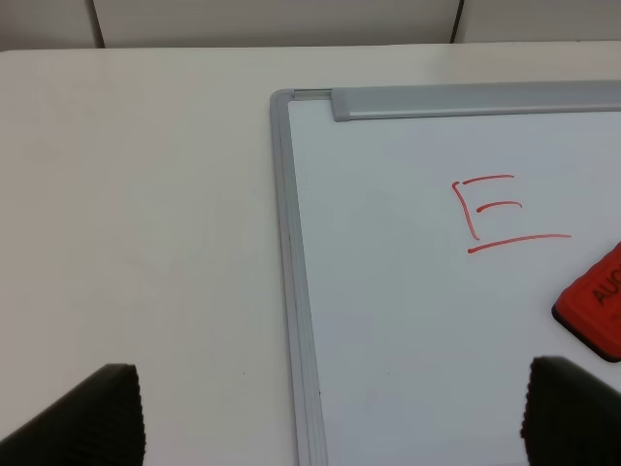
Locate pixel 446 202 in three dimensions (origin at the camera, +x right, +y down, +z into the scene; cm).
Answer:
(11.3, -2.2, 48.6)

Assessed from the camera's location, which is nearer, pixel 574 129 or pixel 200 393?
pixel 200 393

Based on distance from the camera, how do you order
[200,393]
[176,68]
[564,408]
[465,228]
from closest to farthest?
[564,408], [200,393], [465,228], [176,68]

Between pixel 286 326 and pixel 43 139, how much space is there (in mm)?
284

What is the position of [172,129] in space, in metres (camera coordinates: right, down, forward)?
(-0.123, -0.090, 0.533)

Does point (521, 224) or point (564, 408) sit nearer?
point (564, 408)

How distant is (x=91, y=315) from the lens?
1.334 feet

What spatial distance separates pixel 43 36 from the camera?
606 mm

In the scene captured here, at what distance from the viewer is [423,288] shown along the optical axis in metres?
0.430

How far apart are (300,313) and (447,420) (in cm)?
11.8

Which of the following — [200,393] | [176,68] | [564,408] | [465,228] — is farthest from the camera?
[176,68]

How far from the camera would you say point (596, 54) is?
0.633 meters

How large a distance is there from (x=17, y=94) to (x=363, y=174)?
1.091 feet

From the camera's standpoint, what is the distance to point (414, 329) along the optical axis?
1.337ft

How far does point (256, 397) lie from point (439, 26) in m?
0.450

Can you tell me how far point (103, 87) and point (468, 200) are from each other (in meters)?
0.355

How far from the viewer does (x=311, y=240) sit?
0.455 m

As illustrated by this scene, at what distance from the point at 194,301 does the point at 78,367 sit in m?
0.084

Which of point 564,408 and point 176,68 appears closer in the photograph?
point 564,408

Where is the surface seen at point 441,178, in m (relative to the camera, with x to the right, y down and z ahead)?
(0.113, -0.044, 0.504)

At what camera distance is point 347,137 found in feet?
1.750

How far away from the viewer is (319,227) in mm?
463

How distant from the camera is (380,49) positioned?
62.6 cm
